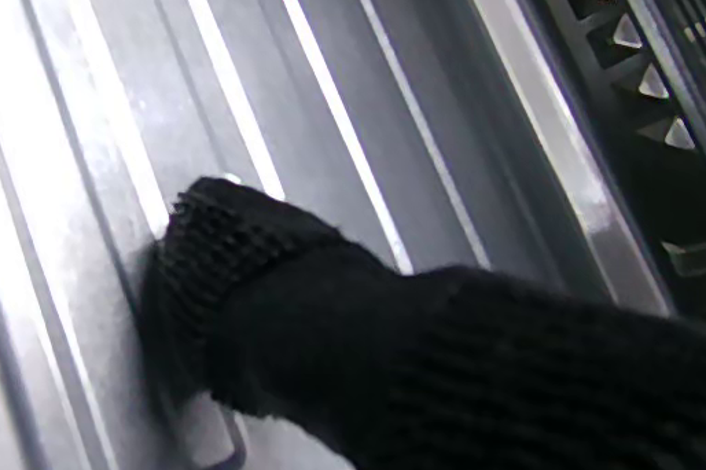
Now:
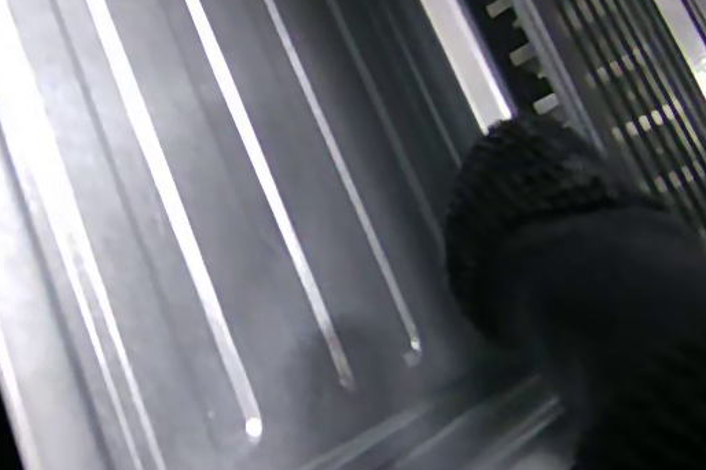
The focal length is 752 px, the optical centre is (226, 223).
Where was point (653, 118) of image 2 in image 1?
out of view
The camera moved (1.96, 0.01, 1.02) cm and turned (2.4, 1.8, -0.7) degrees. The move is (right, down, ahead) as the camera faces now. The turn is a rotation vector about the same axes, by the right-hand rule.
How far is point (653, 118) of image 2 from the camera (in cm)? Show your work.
Same point in image 1: out of view, so can't triangulate
Estimated depth ≈ 24.0 cm
